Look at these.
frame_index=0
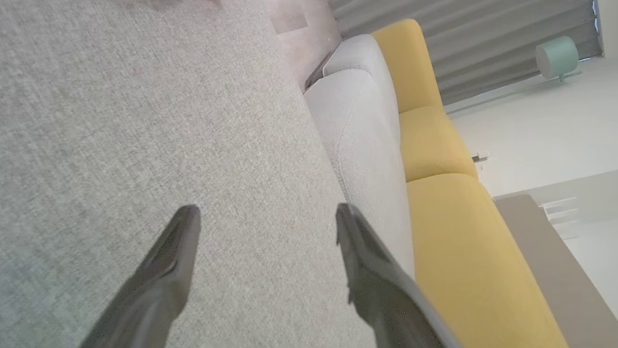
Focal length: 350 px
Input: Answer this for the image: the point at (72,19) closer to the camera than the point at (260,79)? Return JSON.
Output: {"answer": true}
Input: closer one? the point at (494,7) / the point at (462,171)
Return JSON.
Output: {"answer": "point at (462,171)"}
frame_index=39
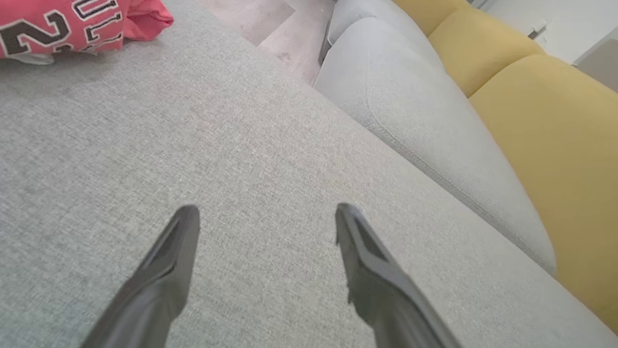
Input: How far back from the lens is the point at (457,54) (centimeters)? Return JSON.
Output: {"answer_cm": 199.2}
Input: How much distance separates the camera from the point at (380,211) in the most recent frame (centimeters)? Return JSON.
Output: {"answer_cm": 27.9}
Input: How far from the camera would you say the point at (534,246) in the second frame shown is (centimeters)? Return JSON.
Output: {"answer_cm": 70.4}
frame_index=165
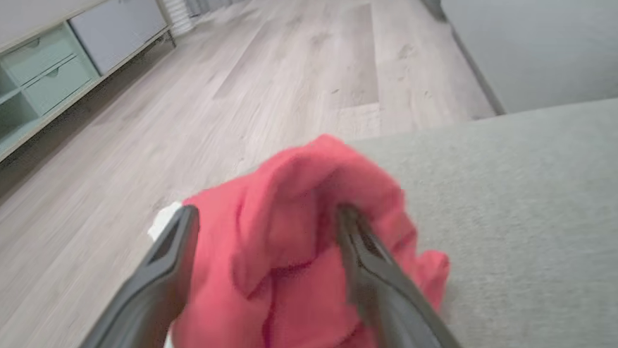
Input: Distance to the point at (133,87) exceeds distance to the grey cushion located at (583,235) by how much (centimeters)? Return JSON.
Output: {"answer_cm": 188.2}
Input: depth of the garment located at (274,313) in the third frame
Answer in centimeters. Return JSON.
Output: {"answer_cm": 9.4}
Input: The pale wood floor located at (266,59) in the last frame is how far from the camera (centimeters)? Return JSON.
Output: {"answer_cm": 180.7}
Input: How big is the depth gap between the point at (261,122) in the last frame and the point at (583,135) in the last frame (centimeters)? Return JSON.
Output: {"answer_cm": 98.2}
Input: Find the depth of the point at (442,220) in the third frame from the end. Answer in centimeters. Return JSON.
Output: {"answer_cm": 137.9}
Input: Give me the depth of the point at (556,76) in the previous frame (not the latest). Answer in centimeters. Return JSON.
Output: {"answer_cm": 127.5}
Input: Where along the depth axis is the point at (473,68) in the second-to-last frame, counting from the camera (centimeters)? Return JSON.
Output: {"answer_cm": 172.5}
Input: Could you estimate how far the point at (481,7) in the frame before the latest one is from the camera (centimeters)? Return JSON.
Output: {"answer_cm": 307.8}
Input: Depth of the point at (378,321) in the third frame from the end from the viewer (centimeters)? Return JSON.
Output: {"answer_cm": 7.8}
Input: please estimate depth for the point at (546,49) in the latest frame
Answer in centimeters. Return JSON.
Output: {"answer_cm": 57.6}
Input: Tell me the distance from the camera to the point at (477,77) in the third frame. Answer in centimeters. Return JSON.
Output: {"answer_cm": 108.2}
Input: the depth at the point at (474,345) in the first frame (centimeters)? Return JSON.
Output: {"answer_cm": 84.8}
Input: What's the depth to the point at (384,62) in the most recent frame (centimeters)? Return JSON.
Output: {"answer_cm": 137.9}
